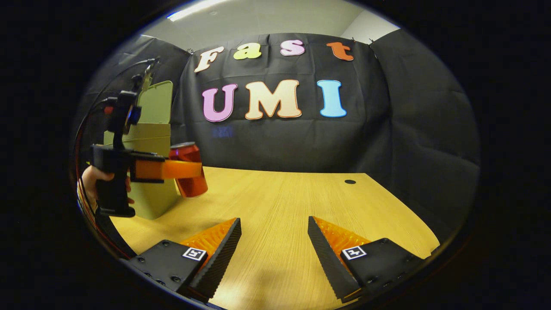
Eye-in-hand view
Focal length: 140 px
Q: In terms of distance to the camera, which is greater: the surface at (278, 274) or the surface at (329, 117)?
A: The surface at (329, 117).
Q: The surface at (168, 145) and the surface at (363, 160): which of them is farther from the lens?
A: The surface at (363, 160).
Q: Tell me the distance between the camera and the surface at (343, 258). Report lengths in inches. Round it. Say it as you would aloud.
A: Three inches.
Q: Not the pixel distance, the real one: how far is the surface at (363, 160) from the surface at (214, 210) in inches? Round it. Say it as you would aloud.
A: Thirty-three inches.
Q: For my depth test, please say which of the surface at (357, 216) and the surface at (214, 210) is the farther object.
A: The surface at (214, 210).
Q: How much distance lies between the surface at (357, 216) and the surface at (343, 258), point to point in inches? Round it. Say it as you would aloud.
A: Thirteen inches.
